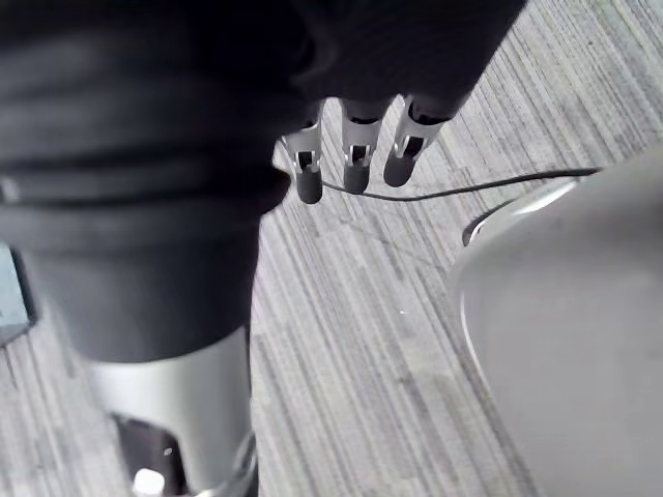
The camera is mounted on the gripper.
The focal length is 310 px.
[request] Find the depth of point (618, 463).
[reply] approx. 19.7 centimetres
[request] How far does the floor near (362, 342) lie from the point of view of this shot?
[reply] approx. 58.7 centimetres
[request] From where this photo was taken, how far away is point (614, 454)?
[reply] approx. 19.9 centimetres
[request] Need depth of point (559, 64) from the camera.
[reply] approx. 48.1 centimetres
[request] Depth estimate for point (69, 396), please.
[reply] approx. 81.5 centimetres
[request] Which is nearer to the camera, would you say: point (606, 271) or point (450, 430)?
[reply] point (606, 271)
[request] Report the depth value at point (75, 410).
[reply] approx. 81.1 centimetres
